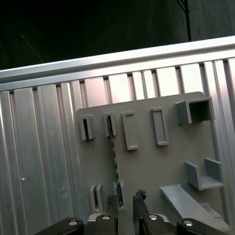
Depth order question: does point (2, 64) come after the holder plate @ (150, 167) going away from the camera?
yes

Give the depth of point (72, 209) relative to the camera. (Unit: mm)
310

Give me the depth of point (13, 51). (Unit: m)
1.141

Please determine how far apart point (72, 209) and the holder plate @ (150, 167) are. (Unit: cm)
14.5

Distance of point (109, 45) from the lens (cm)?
115.6

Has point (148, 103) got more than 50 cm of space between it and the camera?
no

